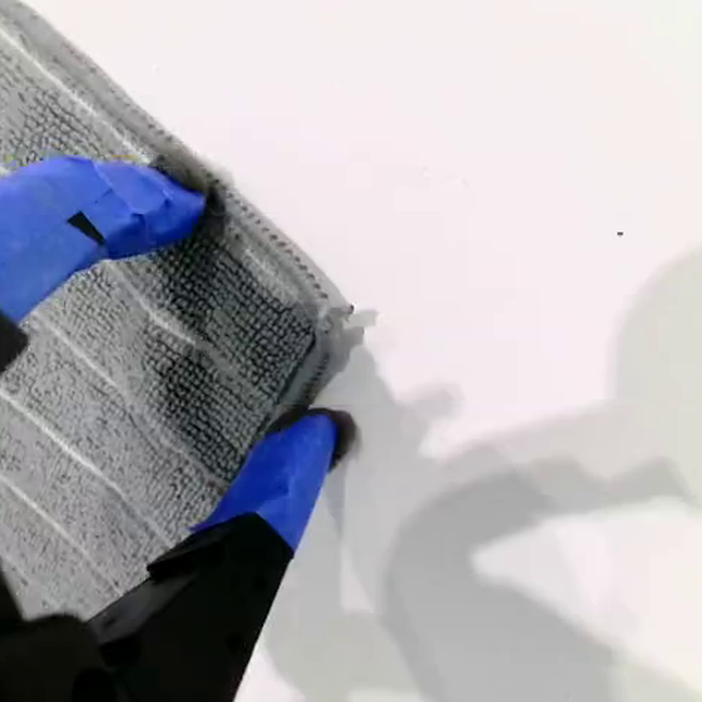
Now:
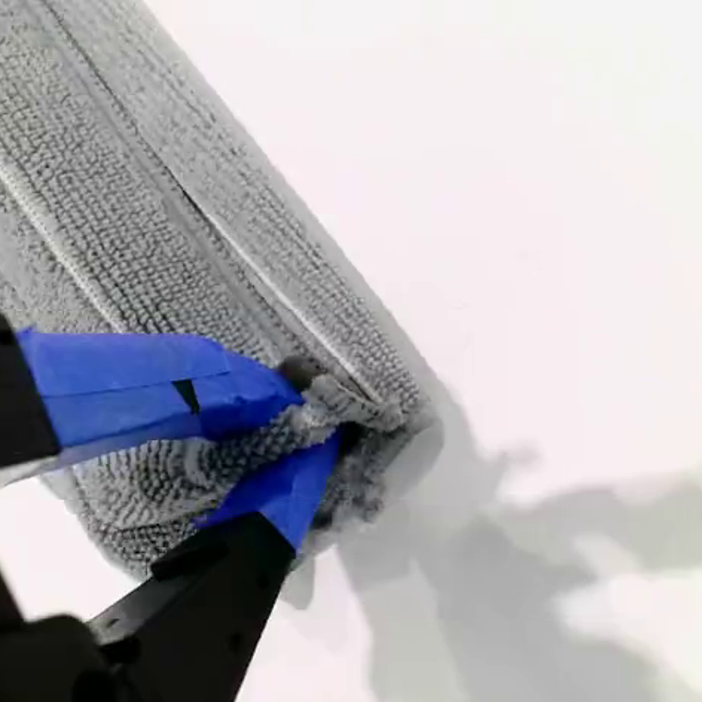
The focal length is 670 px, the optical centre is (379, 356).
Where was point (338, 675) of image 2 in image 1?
out of view
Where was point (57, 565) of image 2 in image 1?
out of view
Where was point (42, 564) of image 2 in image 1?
out of view
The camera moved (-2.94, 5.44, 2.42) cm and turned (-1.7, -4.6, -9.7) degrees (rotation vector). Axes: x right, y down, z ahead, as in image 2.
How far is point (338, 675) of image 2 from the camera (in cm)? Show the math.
In image 1: out of view, so can't triangulate
Depth by eye ~ 19.2 cm
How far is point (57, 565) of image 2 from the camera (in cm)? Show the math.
In image 1: out of view, so can't triangulate
Depth by eye ~ 22.4 cm
